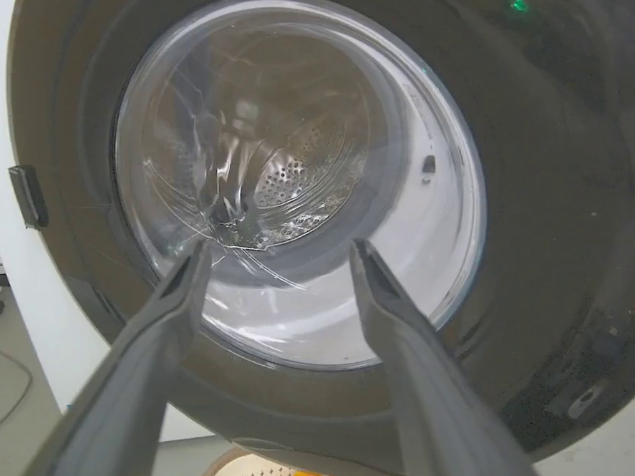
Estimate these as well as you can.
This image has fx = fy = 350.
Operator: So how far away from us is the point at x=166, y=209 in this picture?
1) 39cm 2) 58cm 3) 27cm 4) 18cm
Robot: 1
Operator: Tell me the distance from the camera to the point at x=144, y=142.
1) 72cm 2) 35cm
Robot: 2
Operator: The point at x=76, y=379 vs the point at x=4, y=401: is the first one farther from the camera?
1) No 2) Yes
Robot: 1
